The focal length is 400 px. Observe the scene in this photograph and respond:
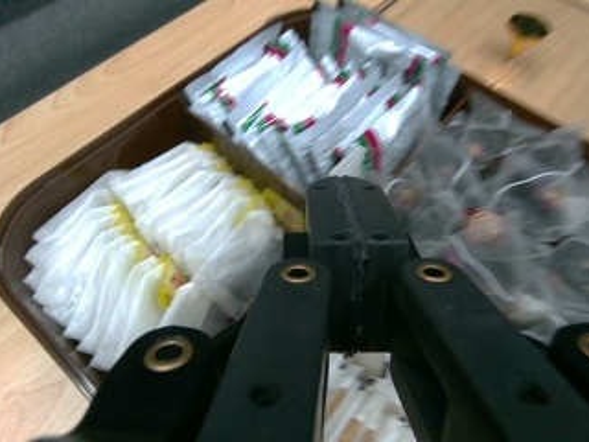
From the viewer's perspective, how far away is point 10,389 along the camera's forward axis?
0.689 feet

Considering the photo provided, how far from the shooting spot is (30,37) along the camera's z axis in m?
1.414

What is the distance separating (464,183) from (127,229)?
181 millimetres

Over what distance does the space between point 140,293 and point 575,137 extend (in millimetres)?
233

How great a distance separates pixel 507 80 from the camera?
1.059 feet

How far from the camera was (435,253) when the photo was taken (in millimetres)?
183

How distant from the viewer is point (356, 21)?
0.242 m

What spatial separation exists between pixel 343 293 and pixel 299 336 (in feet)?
0.098

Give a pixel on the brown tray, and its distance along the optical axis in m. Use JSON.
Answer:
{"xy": [24, 216], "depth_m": 0.197}

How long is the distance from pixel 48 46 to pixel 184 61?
4.511 feet

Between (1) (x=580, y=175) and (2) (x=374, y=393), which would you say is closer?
(2) (x=374, y=393)

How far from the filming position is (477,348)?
57 millimetres

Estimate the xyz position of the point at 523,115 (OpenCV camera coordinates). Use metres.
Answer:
(0.129, -0.060, 0.218)

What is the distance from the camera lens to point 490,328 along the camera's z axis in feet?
0.200

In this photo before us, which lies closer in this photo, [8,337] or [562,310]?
[562,310]

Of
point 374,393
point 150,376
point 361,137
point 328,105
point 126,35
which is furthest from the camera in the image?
point 126,35

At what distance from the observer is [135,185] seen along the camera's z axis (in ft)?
0.728

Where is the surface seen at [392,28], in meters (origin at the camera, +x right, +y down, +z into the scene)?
(0.060, -0.116, 0.237)
